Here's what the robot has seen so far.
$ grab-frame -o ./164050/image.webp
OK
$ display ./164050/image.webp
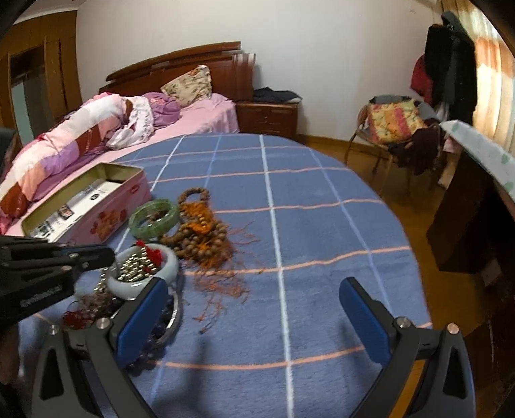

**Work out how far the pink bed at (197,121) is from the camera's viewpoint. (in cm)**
approximately 119.4 cm

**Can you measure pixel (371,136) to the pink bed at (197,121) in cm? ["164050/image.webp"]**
approximately 112.3 cm

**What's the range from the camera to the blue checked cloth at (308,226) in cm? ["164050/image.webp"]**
approximately 22.5 cm

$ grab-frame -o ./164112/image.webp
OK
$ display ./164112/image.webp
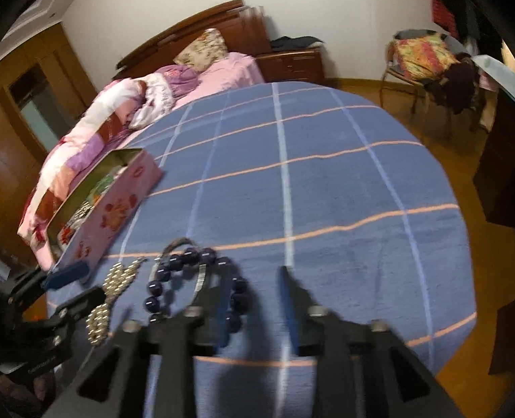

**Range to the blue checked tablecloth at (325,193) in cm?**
approximately 16.7 cm

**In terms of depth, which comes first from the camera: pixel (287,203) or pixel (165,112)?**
pixel (287,203)

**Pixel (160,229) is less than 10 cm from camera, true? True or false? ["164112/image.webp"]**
false

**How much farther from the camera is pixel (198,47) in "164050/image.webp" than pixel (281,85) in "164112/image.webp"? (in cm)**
115.4 cm

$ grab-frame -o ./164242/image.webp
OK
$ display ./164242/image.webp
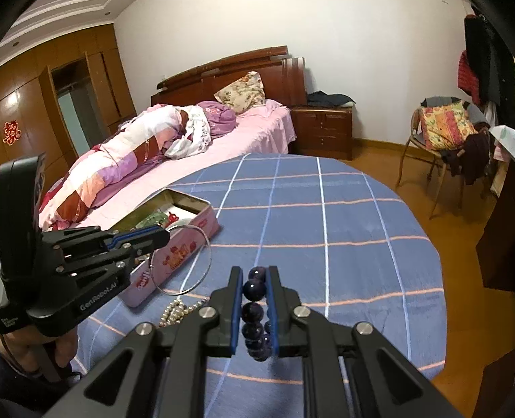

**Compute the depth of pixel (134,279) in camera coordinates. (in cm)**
approximately 21.8 cm

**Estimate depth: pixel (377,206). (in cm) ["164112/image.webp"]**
approximately 13.9 cm

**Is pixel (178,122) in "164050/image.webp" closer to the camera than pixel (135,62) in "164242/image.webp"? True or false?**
true

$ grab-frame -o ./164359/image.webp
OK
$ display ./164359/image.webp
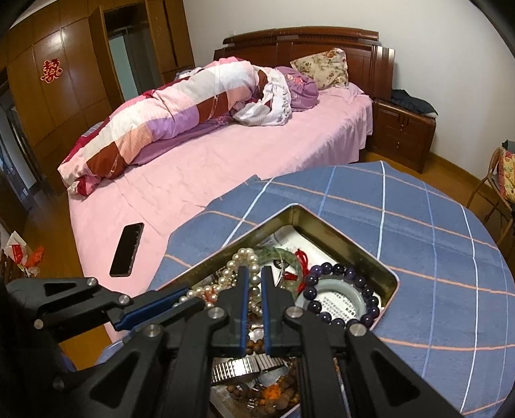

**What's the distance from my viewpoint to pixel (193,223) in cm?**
approximately 29.1 cm

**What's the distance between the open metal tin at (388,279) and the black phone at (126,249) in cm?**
approximately 53.3 cm

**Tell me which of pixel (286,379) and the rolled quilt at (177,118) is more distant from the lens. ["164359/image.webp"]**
the rolled quilt at (177,118)

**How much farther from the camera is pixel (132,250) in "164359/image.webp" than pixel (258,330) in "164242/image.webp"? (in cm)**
33.2 cm

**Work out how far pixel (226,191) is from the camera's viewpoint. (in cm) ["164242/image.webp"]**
approximately 41.7 cm

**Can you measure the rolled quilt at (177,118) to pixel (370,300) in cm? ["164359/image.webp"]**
approximately 88.0 cm

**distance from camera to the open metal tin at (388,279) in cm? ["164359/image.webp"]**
approximately 15.9 cm

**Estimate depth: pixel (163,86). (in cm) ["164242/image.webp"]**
approximately 215.3 cm

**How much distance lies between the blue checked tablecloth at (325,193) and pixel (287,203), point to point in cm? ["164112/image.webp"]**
approximately 3.3 cm

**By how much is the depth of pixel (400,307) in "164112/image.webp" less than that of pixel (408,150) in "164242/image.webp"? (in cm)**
153.5 cm

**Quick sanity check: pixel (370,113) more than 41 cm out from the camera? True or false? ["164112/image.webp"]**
false

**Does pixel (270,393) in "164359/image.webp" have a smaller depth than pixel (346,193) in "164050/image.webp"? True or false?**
true

